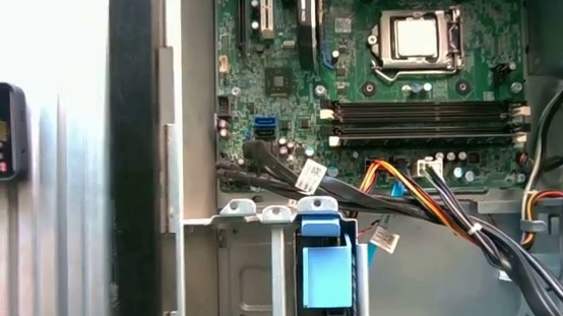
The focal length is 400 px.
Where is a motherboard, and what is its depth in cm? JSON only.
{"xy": [356, 60], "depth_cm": 31.6}
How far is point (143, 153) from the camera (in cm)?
15.5
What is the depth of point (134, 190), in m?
0.154
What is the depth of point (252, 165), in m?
0.299
